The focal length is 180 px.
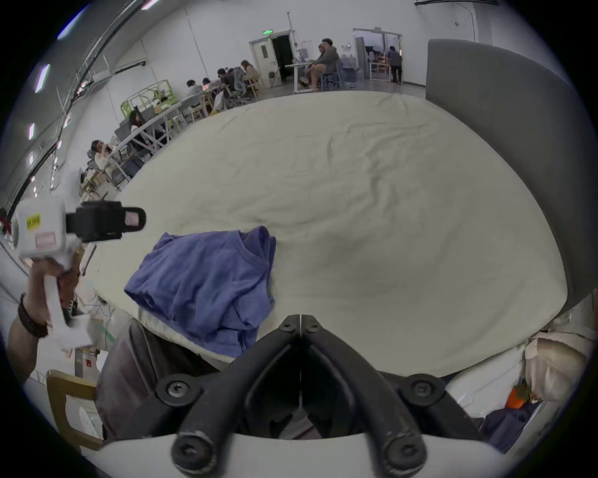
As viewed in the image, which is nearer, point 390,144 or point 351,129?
point 390,144

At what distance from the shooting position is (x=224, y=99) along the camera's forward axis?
334.1 centimetres

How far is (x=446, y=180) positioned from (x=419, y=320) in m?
0.33

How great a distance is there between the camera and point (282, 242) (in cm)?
28.1

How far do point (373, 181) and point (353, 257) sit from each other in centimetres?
18.1

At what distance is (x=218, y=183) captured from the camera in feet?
1.39

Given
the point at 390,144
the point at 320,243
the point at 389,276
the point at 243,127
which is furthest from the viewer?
the point at 243,127

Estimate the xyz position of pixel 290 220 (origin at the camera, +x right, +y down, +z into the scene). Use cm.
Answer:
(-1.4, -3.2, 30.5)

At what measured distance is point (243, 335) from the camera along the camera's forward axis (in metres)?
0.21

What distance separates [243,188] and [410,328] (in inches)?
16.24

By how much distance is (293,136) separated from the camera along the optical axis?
0.51 m

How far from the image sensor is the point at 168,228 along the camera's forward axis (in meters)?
0.37

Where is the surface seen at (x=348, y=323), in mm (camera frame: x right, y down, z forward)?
(60, 104, 197)

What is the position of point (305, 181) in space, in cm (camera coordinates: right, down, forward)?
(1.3, -12.2, 36.0)

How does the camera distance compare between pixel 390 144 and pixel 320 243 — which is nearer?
pixel 320 243

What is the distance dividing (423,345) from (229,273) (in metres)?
0.28

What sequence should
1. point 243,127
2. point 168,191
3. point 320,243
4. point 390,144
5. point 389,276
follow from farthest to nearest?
point 243,127, point 168,191, point 390,144, point 320,243, point 389,276

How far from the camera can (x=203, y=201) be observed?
391mm

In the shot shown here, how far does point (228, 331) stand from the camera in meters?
0.21

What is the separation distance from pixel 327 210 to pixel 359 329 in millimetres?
199

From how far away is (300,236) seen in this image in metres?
0.28

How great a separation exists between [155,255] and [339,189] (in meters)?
0.39

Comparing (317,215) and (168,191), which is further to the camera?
(168,191)
